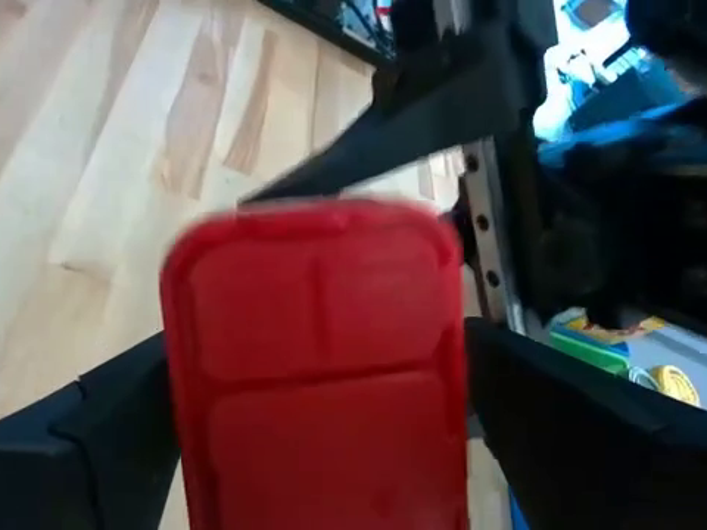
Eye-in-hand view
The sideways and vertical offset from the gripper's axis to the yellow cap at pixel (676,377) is 0.311 meters to the right and 0.177 meters down.
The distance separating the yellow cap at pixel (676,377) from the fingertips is 0.434 meters.
